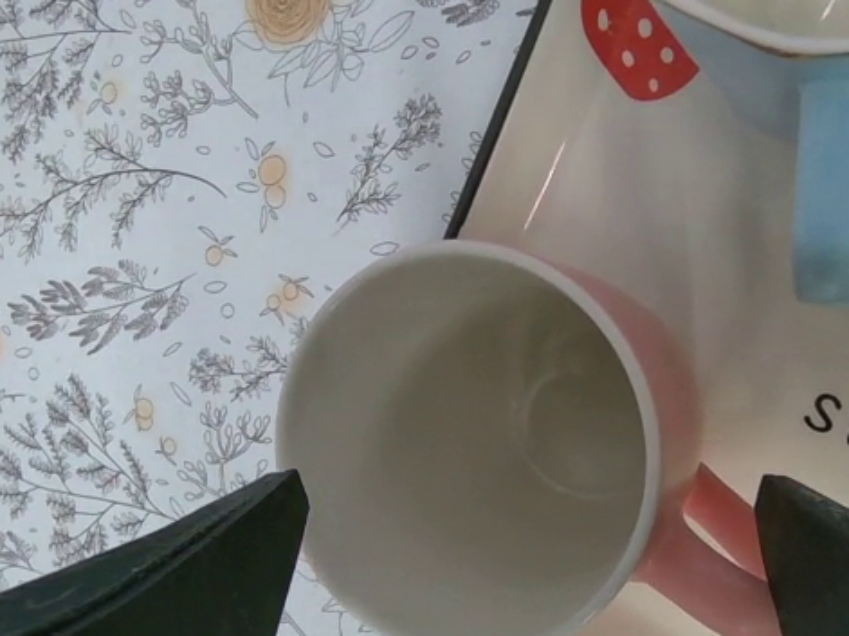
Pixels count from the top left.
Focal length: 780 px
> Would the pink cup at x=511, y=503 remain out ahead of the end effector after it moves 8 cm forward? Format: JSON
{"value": false}
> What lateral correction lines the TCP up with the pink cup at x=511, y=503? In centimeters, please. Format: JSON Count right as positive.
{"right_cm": -0.6}
